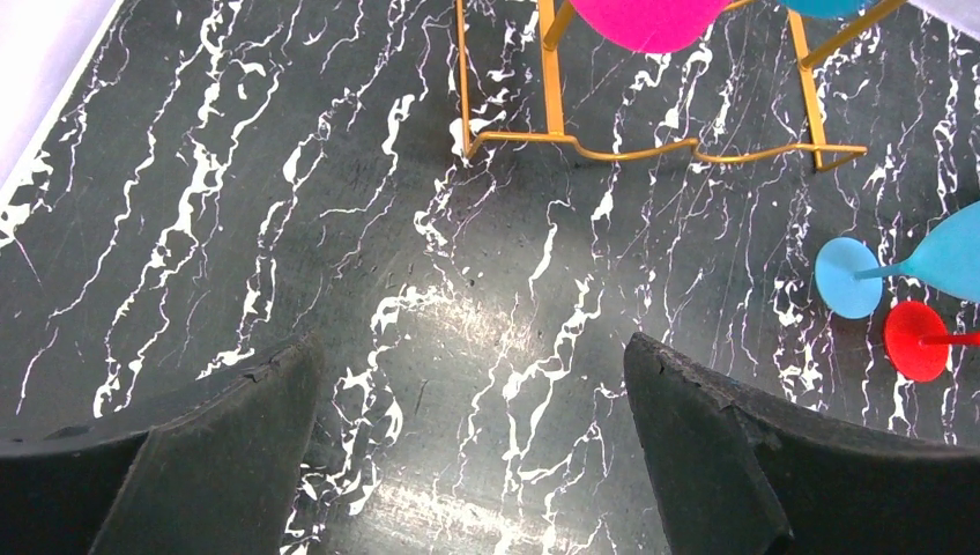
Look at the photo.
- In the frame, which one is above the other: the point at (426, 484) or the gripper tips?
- the gripper tips
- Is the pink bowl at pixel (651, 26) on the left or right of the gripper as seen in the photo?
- right
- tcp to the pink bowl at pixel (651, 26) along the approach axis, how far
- ~5.6 in
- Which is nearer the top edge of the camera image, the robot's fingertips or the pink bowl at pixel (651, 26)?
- the pink bowl at pixel (651, 26)
